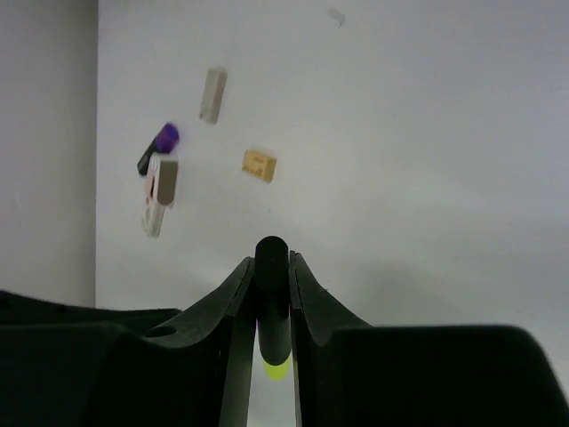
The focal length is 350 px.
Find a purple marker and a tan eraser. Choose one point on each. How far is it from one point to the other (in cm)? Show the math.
Purple marker: at (160, 142), depth: about 44.1 cm
Tan eraser: at (259, 165), depth: about 32.8 cm
Gap across the image: about 14.0 cm
Depth gap = 44.1 - 32.8 = 11.3 cm
Total distance = sqrt(gap across the image^2 + depth gap^2) = sqrt(14.0^2 + 11.3^2) = 18.0 cm
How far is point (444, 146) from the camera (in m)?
0.227
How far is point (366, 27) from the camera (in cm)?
25.7
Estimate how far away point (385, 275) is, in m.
0.262
